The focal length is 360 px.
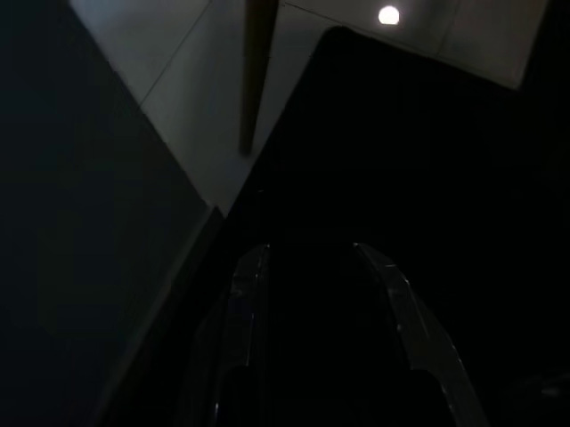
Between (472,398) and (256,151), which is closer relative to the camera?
(472,398)

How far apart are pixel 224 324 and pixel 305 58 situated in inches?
35.88

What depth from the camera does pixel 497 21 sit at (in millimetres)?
910

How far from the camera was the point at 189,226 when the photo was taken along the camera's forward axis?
66.7 centimetres

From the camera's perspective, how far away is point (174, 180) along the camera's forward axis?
544mm

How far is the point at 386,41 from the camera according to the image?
897 mm

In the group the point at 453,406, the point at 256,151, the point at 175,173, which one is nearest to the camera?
the point at 453,406

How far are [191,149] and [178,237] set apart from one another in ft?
0.799

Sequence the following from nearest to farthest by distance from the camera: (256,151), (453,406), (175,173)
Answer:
1. (453,406)
2. (175,173)
3. (256,151)

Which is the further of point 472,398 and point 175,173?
point 175,173

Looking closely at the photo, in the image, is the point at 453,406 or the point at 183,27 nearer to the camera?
the point at 453,406

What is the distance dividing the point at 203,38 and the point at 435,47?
0.580 meters

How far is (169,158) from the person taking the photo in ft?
1.659

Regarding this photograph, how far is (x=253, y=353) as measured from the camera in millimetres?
71

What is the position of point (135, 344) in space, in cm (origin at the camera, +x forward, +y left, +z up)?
(65.3, 27.9, -24.1)

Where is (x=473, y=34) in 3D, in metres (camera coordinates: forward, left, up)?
(0.899, -0.466, 0.451)

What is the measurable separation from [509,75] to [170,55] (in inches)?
32.51

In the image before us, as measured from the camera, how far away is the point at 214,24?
36.27 inches

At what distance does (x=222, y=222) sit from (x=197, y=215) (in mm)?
83

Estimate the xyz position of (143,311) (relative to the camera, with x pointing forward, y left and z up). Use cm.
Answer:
(64.5, 26.0, -17.8)

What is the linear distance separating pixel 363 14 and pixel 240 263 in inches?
39.77

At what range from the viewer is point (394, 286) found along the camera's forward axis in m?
0.082

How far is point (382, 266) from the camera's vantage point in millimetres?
90
